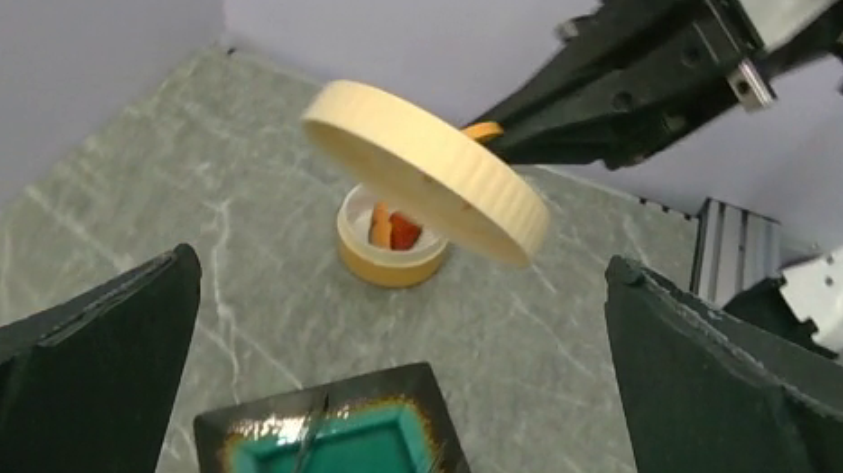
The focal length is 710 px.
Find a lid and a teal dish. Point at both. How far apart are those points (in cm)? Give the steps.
Lid: at (425, 166), depth ≈ 24.8 cm
Teal dish: at (385, 428), depth ≈ 60.7 cm
Offset across the image ≈ 21.9 cm
Depth offset = 60.7 − 24.8 = 35.9 cm
Distance = √(offset across the image² + depth offset²) = √(21.9² + 35.9²) = 42.1 cm
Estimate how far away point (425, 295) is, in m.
0.732
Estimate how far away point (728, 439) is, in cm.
8.8
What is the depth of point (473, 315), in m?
0.724
